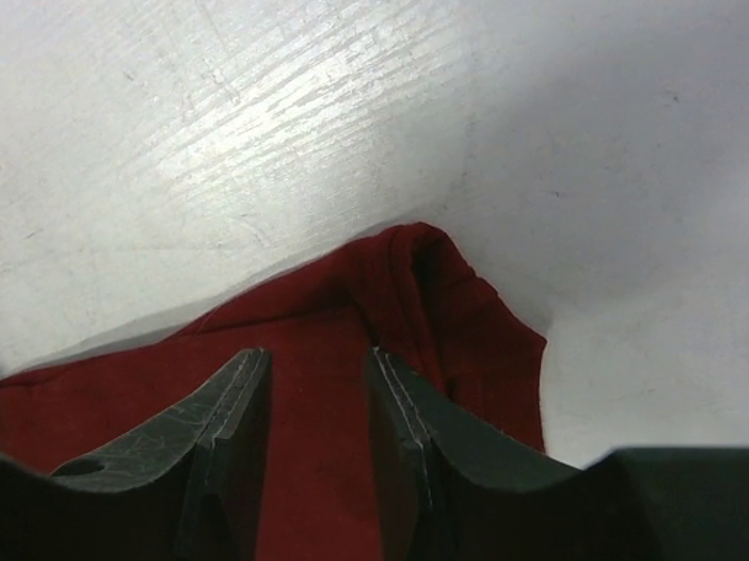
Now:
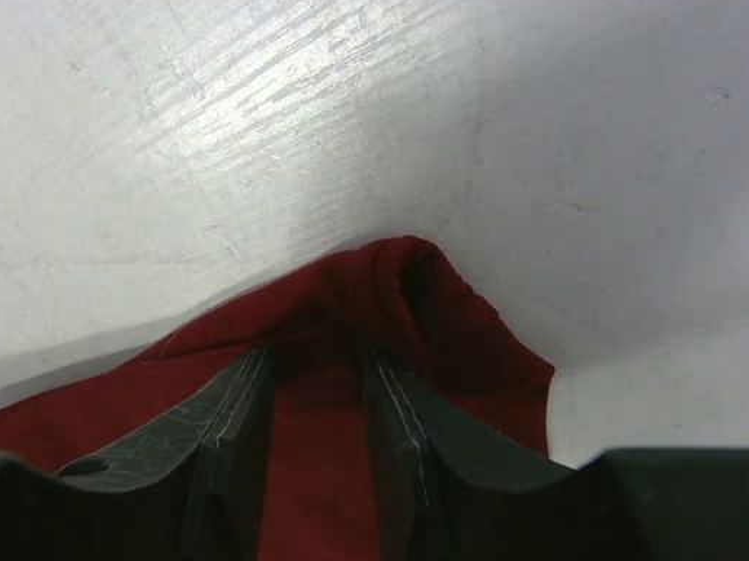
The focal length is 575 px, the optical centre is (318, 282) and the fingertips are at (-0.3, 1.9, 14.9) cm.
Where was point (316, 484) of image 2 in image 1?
[331, 450]
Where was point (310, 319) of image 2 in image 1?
[328, 295]
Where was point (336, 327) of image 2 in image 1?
[351, 303]
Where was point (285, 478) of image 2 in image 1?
[305, 445]
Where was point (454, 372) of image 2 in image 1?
[456, 342]
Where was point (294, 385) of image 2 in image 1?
[316, 360]
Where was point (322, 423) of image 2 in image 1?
[337, 392]
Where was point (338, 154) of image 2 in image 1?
[353, 151]
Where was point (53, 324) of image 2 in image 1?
[93, 307]
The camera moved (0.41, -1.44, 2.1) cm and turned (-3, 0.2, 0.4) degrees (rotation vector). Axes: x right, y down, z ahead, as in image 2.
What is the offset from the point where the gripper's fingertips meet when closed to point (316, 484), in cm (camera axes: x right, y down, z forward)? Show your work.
Same point in image 1: (331, 450)
Lens distortion: small
With the camera's turn undone = (331, 450) rotated by (3, -0.2, -0.4) degrees = (330, 418)
Shift in y = 418 − 484 = -66 px
Pixels from centre = 418 − 282 = 136 px
Depth = (focal length × move down − pixels from centre × move ahead) / shift = (575 × (-1.44) − 136 × 2.1) / (-66) = (-828 − 285.6) / (-66) = -1113.6 / (-66) = 16.9 cm
Right of the camera = (x − centre x) × depth / focal length = (316 − 318) × 16.9 / 575 = -0.1 cm
Down from the camera = (y − centre y) × depth / focal length = (484 − 282) × 16.9 / 575 = 5.9 cm
From the fingertips = (right, down, depth) − fingertips = (-0.1, 5.9, 16.9) − (-0.3, 1.9, 14.9) = (0.2, 4.0, 2.0) cm
If I closed now, would that point be between the fingertips? no
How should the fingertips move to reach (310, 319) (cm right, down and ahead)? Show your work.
Same point in image 1: (328, 295)
Lens distortion: small
With the camera's turn undone = (328, 295) rotated by (3, -0.2, -0.4) degrees = (326, 265)
Shift in y = 265 − 319 = -54 px
Pixels from centre = 265 − 282 = -17 px
Depth = (focal length × move down − pixels from centre × move ahead) / shift = (575 × (-1.44) − (-17) × 2.1) / (-54) = (-828 − (-35.7)) / (-54) = -792.3 / (-54) = 14.7 cm
Right of the camera = (x − centre x) × depth / focal length = (310 − 318) × 14.7 / 575 = -0.2 cm
Down from the camera = (y − centre y) × depth / focal length = (319 − 282) × 14.7 / 575 = 0.9 cm
From the fingertips = (right, down, depth) − fingertips = (-0.2, 0.9, 14.7) − (-0.3, 1.9, 14.9) = (0.1, -1.0, -0.2) cm
If I closed now, would that point be between the fingertips? maybe
